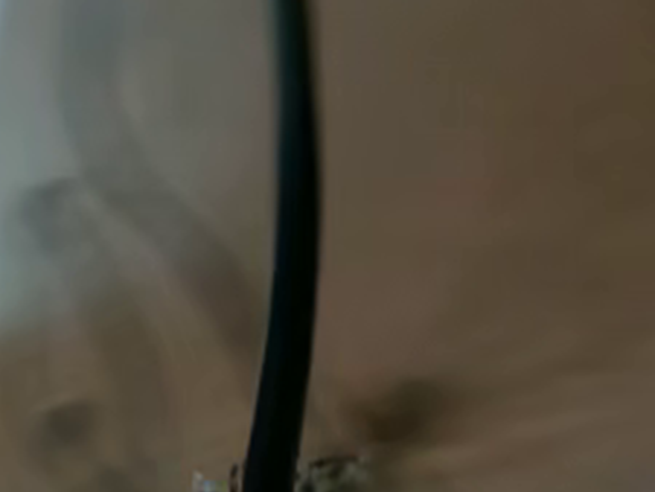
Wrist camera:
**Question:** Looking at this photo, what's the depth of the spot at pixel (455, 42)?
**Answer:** about 18.3cm

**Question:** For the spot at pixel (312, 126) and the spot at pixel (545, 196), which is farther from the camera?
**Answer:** the spot at pixel (312, 126)

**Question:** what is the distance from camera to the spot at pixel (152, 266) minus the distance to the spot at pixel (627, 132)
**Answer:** about 20.6cm

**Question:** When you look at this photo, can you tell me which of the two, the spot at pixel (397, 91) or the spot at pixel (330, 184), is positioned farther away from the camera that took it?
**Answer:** the spot at pixel (330, 184)

